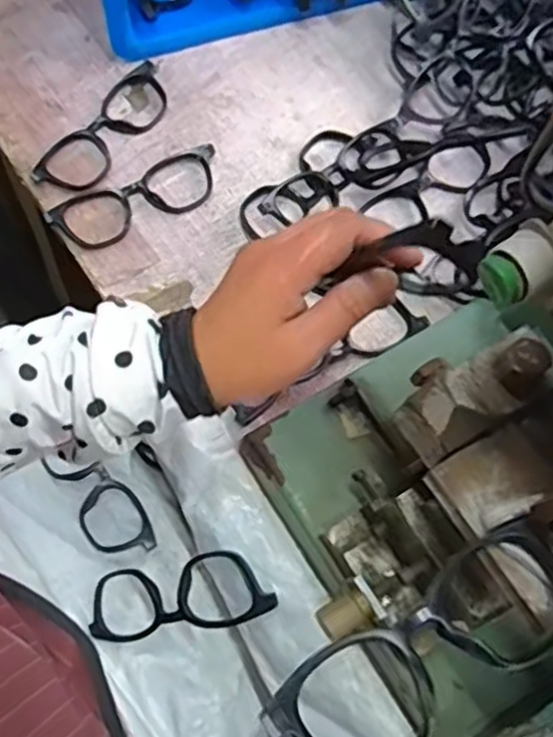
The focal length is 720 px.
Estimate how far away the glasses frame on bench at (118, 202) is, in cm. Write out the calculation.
Edges: (46, 221), (215, 151)
Actual size ≈ 14.2 cm
Apparent size = √((215 - 46)² + (221 - 151)²) = 183 px
Distance from the camera = focal length · actual size / apparent size = 720 · 14.2 / 183 = 55.9 cm
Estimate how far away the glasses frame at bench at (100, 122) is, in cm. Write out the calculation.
Edges: (33, 181), (154, 64)
Actual size ≈ 13.4 cm
Apparent size = √((154 - 33)² + (181 - 64)²) = 168 px
Distance from the camera = focal length · actual size / apparent size = 720 · 13.4 / 168 = 57.4 cm
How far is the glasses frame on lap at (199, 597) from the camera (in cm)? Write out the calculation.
Edges: (88, 630), (276, 593)
Actual size ≈ 12.8 cm
Apparent size = √((276 - 88)² + (630 - 593)²) = 192 px
Distance from the camera = focal length · actual size / apparent size = 720 · 12.8 / 192 = 48.0 cm
